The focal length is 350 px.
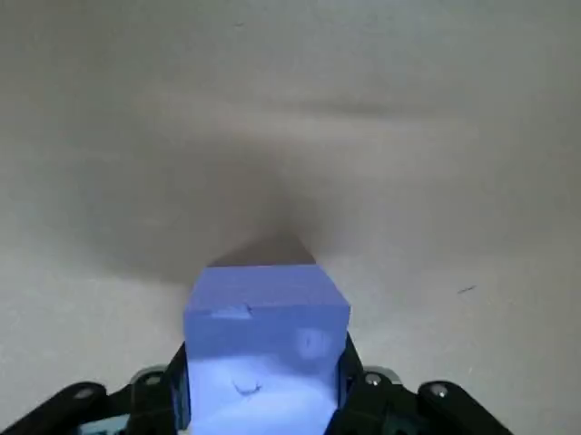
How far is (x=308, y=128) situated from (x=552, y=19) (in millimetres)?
143

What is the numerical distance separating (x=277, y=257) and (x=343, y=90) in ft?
0.302

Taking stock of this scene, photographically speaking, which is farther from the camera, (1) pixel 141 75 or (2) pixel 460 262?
(2) pixel 460 262

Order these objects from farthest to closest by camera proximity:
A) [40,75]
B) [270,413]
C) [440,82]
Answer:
[440,82] → [40,75] → [270,413]

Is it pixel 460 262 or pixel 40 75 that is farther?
pixel 460 262

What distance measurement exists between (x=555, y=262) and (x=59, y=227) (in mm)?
270

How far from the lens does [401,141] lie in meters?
0.184

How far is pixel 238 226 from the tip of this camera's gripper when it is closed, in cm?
5.9

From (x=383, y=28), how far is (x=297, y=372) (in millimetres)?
165

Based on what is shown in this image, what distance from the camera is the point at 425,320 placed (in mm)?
198

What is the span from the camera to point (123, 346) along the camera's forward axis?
17.9cm

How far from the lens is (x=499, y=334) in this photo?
0.205 meters

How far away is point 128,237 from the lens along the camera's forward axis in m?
0.173

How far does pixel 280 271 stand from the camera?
0.561 feet

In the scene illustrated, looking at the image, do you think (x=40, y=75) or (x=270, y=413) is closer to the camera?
(x=270, y=413)

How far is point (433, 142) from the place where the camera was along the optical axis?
0.186m

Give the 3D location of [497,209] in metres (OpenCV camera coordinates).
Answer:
(0.115, -0.005, 0.196)

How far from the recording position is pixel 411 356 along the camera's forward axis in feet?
0.656

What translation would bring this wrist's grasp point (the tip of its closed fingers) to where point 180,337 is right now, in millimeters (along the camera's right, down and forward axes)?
(-50, 7, 27)

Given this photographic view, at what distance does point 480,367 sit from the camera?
0.206 meters

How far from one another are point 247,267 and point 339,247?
0.050 meters

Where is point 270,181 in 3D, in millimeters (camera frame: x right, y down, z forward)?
(-11, -19, 179)

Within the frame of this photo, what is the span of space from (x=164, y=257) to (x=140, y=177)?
4.2cm

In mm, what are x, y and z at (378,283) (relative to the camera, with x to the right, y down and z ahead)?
(47, 35, 192)

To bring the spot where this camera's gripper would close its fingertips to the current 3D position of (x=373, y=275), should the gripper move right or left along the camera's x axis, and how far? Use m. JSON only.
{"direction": "right", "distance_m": 0.053}

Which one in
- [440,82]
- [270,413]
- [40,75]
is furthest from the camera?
[440,82]

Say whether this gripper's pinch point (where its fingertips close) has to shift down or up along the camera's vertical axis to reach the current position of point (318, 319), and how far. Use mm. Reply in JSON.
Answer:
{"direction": "up", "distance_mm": 19}
